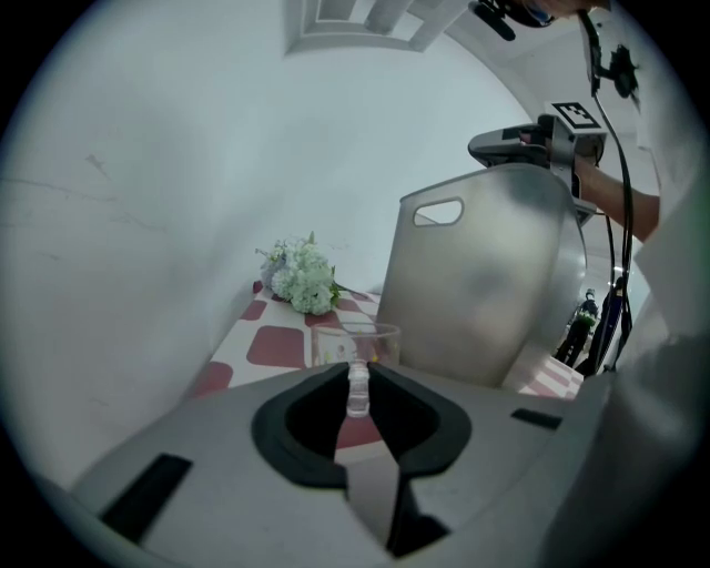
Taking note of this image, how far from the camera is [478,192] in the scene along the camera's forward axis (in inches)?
4.95

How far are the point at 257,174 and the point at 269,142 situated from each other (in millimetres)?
109

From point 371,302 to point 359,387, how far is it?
397 millimetres

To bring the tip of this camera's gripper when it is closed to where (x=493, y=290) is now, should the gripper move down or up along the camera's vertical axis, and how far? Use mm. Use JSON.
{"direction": "up", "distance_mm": 48}

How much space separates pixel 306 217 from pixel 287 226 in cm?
6.3

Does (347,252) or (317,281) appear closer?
(317,281)

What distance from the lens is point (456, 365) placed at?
14.4 centimetres

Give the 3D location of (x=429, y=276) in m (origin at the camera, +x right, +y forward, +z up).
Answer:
(0.092, 0.194, 0.009)

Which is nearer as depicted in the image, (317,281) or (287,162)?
(317,281)

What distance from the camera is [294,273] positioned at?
0.311 m

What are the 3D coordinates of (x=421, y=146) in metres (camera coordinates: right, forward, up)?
(0.249, 0.501, 0.517)

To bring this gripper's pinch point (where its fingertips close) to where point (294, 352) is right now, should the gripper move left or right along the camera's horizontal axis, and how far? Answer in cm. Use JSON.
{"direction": "left", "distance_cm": 8.2}

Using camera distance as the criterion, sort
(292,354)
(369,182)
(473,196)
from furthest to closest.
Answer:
(369,182) → (292,354) → (473,196)

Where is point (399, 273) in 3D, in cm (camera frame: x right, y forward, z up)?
(7.1, 25.9, 1.7)

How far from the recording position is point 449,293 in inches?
6.44

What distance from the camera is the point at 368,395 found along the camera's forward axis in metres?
0.096

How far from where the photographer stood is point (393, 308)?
27.1 centimetres

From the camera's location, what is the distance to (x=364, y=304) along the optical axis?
1.503 ft

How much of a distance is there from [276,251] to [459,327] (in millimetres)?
402

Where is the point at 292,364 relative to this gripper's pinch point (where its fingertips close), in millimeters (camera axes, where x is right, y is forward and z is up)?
(-77, 58, -36)

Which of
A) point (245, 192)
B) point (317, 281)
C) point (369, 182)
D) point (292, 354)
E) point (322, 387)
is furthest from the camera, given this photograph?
point (369, 182)

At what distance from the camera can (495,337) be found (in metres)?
0.115

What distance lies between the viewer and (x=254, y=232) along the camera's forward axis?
17.71 inches

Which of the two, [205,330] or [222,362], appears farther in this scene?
[205,330]

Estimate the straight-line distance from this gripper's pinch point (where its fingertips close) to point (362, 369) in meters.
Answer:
0.012

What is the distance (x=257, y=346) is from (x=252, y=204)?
441mm

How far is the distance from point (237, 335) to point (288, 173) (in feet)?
1.540
